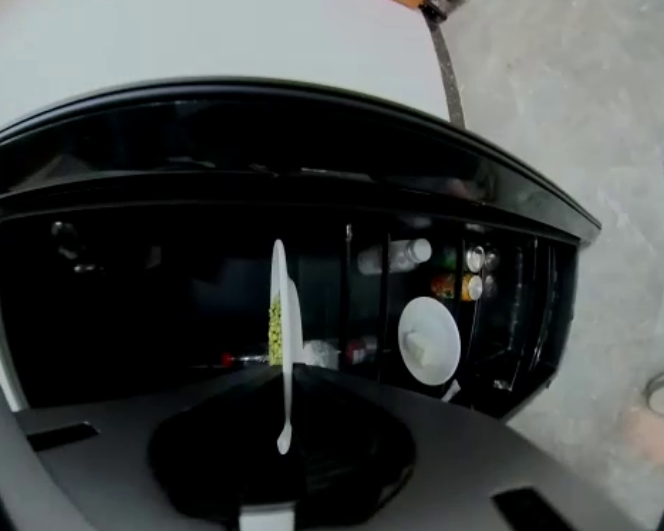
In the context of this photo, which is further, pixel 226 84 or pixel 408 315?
pixel 408 315

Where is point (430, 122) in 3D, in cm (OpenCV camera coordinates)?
(5.9, -8.0, 10.8)

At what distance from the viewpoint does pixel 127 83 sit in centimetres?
5.2

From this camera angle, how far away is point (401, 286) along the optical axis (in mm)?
545

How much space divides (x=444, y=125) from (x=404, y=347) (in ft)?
1.285

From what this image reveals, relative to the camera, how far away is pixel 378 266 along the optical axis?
42.7 cm

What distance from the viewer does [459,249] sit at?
0.316 metres

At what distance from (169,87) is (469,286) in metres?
0.552

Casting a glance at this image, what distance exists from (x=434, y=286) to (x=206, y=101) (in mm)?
573

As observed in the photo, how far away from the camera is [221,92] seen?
2.76 inches

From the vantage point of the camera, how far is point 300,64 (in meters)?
0.442

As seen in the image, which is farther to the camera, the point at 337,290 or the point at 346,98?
the point at 337,290

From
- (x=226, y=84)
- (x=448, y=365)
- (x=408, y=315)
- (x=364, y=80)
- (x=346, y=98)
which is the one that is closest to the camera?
(x=226, y=84)

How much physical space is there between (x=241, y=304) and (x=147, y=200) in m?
0.347

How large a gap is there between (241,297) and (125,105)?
1.328 feet

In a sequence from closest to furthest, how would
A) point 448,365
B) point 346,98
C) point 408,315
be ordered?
1. point 346,98
2. point 448,365
3. point 408,315

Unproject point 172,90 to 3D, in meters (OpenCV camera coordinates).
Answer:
(-0.066, -0.079, 0.061)

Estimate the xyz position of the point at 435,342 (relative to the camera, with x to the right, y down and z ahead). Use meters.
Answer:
(0.176, 0.128, 0.345)

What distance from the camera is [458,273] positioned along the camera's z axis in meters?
0.322

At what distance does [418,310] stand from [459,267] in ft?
0.355

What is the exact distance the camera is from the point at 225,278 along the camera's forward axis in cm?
40.7

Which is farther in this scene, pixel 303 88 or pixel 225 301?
pixel 225 301

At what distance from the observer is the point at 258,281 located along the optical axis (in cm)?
43.1
